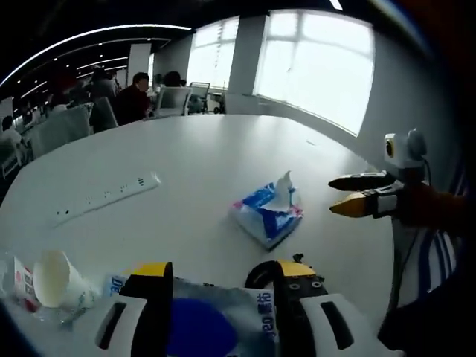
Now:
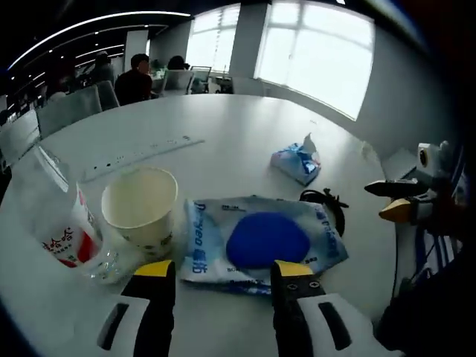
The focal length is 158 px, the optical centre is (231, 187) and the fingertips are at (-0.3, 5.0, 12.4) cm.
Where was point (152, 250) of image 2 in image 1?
[75, 310]
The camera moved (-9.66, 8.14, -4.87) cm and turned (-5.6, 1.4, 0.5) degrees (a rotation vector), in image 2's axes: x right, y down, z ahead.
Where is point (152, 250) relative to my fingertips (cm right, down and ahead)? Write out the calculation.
Match in image 1: (75, 310)
Lens distortion: too large to triangulate
Depth by eye ≈ 13.7 cm
Right of the camera ≈ -8.1 cm
Down from the camera ≈ 6.3 cm
Offset = (right, down, depth) - fingertips = (-8.1, 6.3, 13.7) - (-0.3, 5.0, 12.4) = (-7.8, 1.3, 1.3) cm
Would the fingertips close on that exact spot? no
